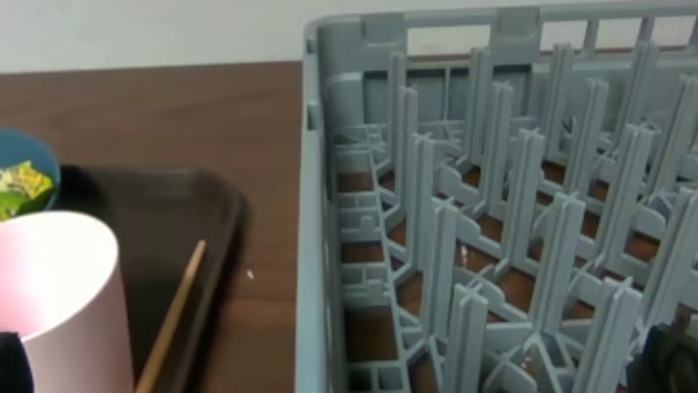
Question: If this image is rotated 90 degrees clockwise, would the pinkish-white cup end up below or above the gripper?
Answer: above

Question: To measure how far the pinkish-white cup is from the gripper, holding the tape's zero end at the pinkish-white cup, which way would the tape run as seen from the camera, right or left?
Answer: right

